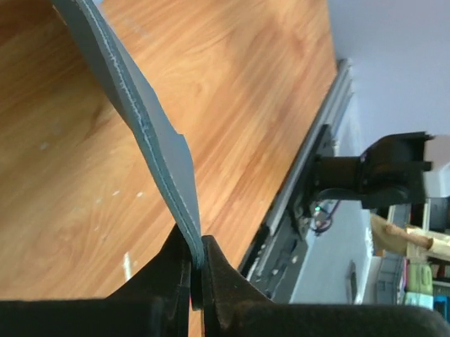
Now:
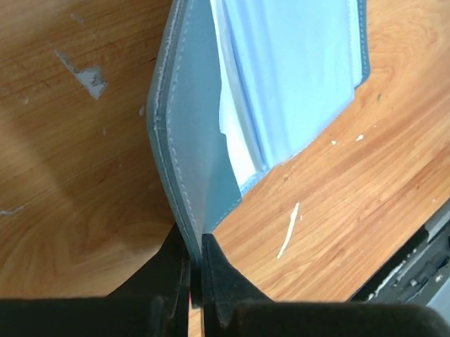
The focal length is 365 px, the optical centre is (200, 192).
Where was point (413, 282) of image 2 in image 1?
[274, 271]
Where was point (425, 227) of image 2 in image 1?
[265, 224]
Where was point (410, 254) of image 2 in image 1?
[261, 251]
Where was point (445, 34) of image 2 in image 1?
[208, 82]
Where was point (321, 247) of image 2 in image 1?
hidden
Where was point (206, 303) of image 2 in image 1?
on the gripper
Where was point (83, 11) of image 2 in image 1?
out of view
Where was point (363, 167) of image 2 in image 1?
hidden
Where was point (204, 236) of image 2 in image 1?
on the gripper
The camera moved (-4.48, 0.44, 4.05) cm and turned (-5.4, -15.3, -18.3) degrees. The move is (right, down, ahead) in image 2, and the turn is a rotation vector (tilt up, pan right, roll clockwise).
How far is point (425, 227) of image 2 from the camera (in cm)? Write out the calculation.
In image 1: (265, 224)
Lens distortion: small
Corrected for the turn = (265, 224) rotated by (5.4, 15.3, 18.3) degrees = (361, 228)
Shift in x = 361 - 425 = -64 px
Pixels from centre = 361 - 200 = 161 px
Depth = (focal length × move right - pixels from centre × move ahead) / shift = (365 × (-4.48) - 161 × 4.05) / (-64) = (-1635.2 - 652.05) / (-64) = -2287.25 / (-64) = 35.7 cm
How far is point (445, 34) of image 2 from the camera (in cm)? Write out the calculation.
In image 1: (208, 82)
Lens distortion: small
Corrected for the turn = (208, 82) rotated by (5.4, 15.3, 18.3) degrees = (353, 61)
Shift in x = 353 - 445 = -92 px
Pixels from centre = 353 - 200 = 153 px
Depth = (focal length × move right - pixels from centre × move ahead) / shift = (365 × (-4.48) - 153 × 4.05) / (-92) = (-1635.2 - 619.65) / (-92) = -2254.85 / (-92) = 24.5 cm
